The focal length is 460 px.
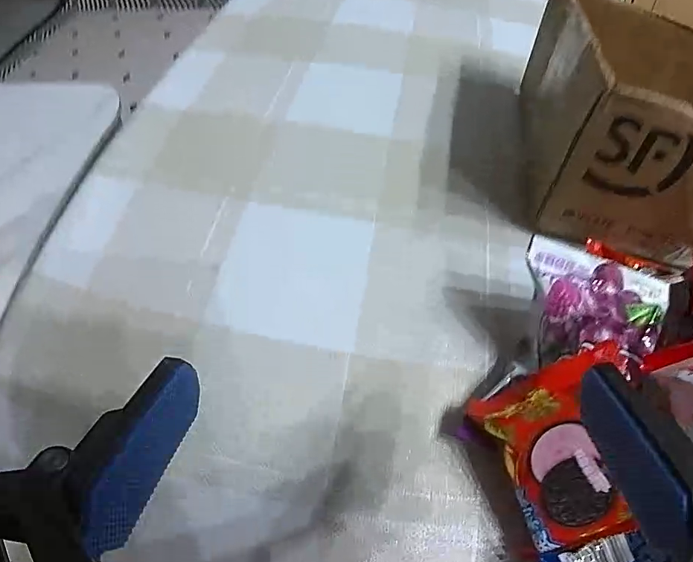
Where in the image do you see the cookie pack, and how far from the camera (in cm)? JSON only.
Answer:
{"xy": [551, 447], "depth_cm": 15.0}

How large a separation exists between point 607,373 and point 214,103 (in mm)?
291

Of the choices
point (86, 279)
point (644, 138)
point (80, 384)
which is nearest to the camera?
point (644, 138)

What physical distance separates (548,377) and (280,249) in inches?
5.63

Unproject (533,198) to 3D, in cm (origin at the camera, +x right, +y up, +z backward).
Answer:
(10.9, 4.7, -24.8)

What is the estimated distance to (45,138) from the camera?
38.9cm

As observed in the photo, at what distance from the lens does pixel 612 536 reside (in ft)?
0.447

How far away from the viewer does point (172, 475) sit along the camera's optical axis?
0.566ft

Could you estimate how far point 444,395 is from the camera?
19.7cm

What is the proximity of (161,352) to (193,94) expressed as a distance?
0.195 metres

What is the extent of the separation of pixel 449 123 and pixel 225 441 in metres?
0.241

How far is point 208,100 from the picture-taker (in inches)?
11.61

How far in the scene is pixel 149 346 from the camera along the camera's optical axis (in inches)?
7.96

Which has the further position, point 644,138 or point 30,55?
point 30,55

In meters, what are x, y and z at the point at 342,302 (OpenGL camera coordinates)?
(-0.002, -0.010, -0.219)

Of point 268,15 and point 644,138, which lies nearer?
point 644,138

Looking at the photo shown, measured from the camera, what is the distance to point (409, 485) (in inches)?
6.91

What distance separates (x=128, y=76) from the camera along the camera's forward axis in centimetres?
104.0
